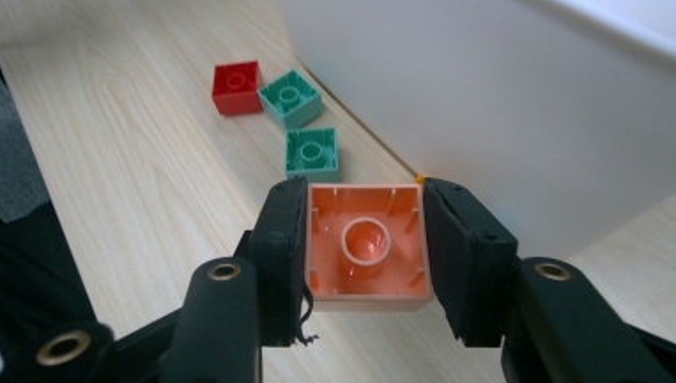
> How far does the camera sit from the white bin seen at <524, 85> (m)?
0.122m.
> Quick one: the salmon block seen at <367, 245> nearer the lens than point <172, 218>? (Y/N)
Y.
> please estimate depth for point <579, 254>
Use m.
0.214m.
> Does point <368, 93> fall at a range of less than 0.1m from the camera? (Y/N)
N.
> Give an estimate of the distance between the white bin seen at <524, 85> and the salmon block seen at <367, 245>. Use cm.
7.2cm.
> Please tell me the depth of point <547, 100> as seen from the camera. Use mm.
118mm.
